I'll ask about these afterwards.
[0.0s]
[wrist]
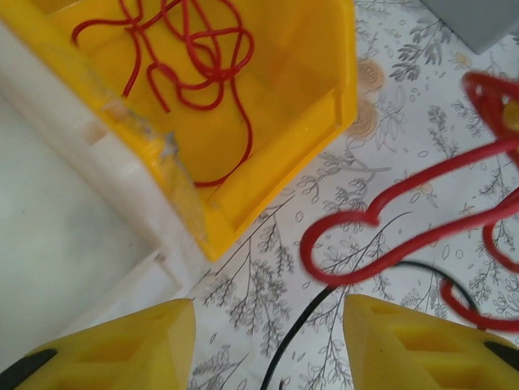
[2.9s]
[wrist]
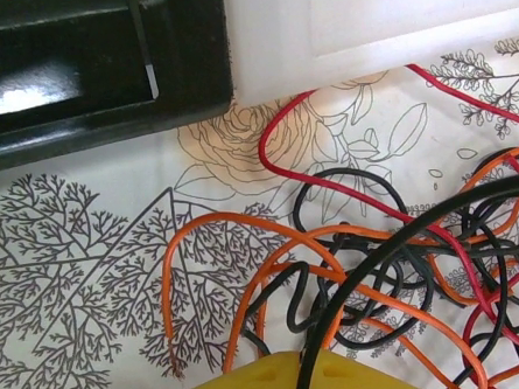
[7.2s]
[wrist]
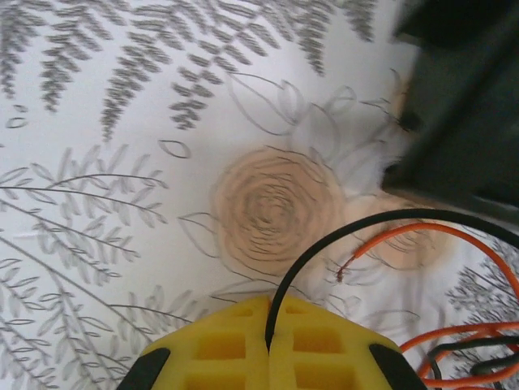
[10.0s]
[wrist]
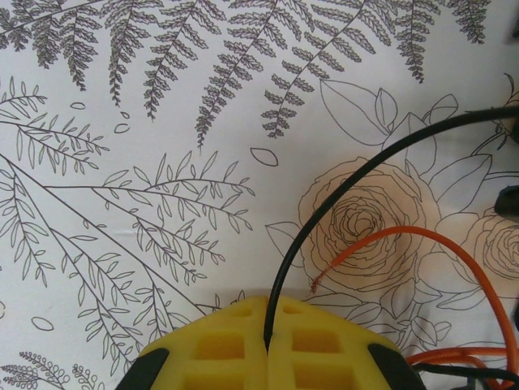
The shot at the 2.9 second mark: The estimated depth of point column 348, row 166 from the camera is 13.0 centimeters.
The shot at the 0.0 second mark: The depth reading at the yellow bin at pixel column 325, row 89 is 17.6 centimeters.
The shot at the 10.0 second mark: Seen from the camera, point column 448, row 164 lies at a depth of 9.0 centimeters.
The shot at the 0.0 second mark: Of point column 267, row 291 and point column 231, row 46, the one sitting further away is point column 231, row 46.
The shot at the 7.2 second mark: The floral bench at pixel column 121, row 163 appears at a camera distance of 9.3 centimeters.
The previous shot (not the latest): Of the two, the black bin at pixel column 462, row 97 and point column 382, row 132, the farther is point column 382, row 132.
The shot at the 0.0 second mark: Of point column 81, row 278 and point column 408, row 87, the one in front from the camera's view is point column 81, row 278.
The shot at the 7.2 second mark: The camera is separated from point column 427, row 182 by 6.4 centimeters.
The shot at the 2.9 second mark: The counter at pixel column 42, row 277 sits 11.2 centimeters from the camera.
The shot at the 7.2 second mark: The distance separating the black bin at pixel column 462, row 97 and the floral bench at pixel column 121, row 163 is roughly 8.6 centimeters.
